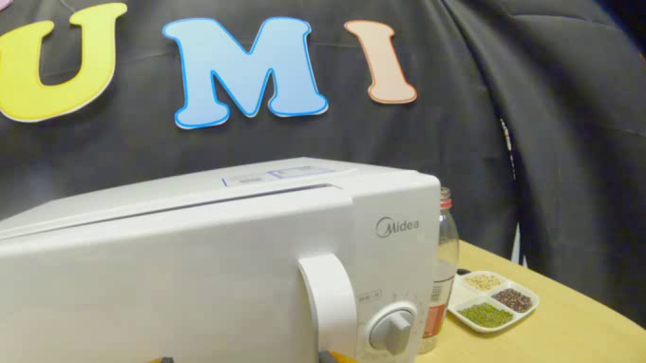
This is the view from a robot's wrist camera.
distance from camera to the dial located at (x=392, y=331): 19.3 cm
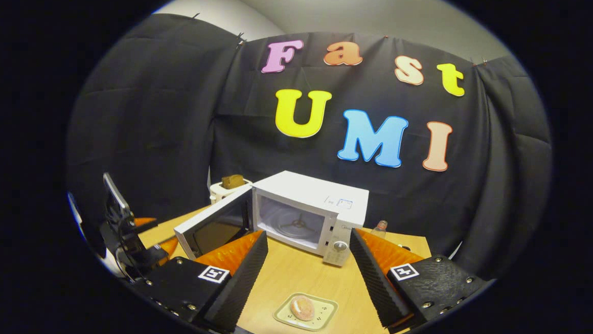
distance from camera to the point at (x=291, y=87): 87.2 cm
